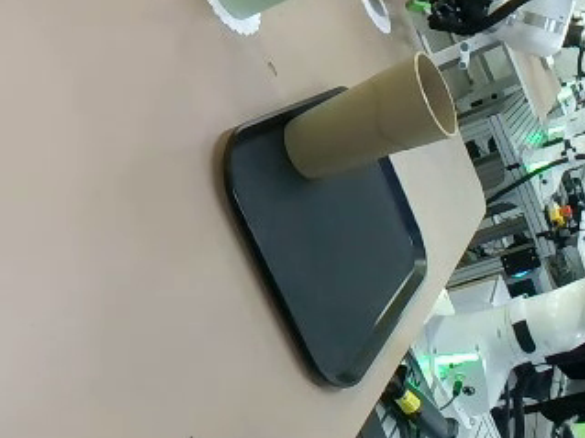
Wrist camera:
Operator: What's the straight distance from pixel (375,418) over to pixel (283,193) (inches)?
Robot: Roughly 16.6 in in a straight line.
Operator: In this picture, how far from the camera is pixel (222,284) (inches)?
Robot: Approximately 20.7 in.
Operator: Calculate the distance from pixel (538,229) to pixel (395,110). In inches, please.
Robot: My estimate is 79.4 in.
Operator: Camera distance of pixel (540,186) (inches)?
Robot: The depth is 95.5 in.
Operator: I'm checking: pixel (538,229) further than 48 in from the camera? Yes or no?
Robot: Yes
